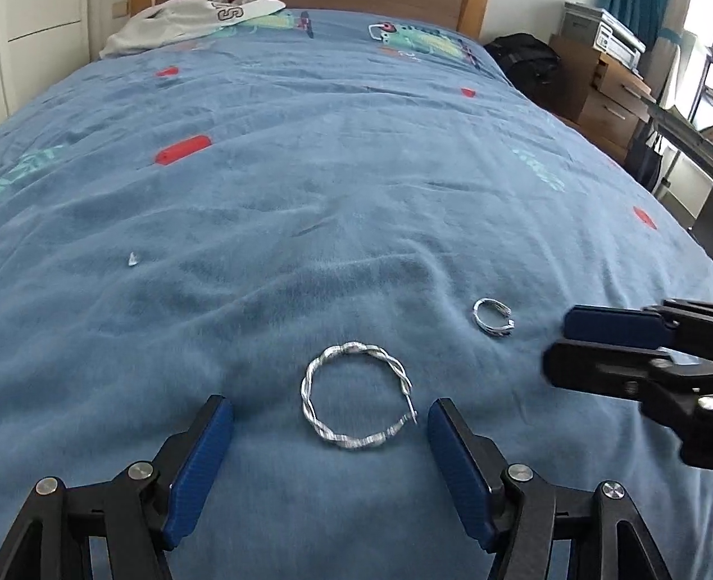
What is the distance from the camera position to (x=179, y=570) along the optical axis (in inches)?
2.52

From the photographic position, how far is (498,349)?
0.14m

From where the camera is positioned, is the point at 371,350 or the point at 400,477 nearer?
the point at 400,477

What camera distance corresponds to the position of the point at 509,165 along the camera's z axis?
1.006 feet

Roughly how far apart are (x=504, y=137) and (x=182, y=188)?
0.38 meters

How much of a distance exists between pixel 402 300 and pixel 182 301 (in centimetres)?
9.3

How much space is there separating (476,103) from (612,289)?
16.84 inches

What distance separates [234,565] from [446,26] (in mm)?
1765

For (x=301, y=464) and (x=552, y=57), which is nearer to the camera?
(x=301, y=464)

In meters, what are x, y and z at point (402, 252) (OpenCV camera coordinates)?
(0.023, -0.019, 0.171)

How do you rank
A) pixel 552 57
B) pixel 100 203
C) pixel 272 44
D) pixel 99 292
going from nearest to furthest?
pixel 99 292, pixel 100 203, pixel 272 44, pixel 552 57

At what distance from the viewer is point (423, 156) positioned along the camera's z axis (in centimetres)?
26.5

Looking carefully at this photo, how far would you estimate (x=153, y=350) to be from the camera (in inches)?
4.36

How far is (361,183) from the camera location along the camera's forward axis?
21.2 cm

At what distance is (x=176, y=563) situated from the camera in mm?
65

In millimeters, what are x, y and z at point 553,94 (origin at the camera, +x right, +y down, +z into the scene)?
(1032, -1017, 1375)

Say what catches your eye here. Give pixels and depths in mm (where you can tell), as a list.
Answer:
- small ring (493, 316)
- twisted hoop (355, 404)
- blanket (266, 221): 171 mm

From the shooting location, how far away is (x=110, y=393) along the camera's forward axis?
9.5 centimetres
